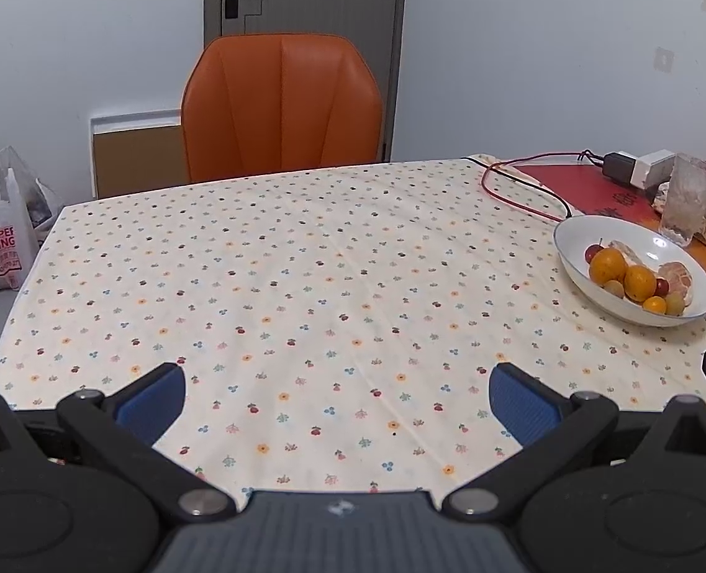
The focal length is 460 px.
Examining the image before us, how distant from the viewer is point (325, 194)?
2.004ft

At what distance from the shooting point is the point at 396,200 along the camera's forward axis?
0.61 m

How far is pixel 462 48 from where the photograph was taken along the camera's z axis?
1542 mm

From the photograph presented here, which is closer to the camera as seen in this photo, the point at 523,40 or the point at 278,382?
the point at 278,382

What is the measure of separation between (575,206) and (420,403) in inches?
19.06

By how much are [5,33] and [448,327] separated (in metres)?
2.00

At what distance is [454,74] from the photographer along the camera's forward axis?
1622 millimetres

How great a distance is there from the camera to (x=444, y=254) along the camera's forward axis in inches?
19.68

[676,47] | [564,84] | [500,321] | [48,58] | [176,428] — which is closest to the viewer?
[176,428]

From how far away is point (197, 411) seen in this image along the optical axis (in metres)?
0.30

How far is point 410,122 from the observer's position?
6.622 ft

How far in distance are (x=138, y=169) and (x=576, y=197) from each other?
1651mm

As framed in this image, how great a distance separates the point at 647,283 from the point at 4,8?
85.16 inches

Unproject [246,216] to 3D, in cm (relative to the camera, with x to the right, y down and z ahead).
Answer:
(-12.8, -8.3, 54.2)

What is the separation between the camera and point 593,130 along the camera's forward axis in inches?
43.00

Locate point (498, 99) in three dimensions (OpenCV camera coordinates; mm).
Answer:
(504, -634, 1434)

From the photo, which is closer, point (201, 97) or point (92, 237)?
point (92, 237)

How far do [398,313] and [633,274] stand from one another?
0.849 feet

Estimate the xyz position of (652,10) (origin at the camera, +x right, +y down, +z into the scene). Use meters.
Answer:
(0.734, -0.648, 0.790)

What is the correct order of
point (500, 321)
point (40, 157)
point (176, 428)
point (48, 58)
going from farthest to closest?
point (40, 157) → point (48, 58) → point (500, 321) → point (176, 428)

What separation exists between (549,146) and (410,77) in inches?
35.78

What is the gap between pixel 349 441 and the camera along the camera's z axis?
297 mm

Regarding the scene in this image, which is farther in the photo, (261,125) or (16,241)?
(16,241)
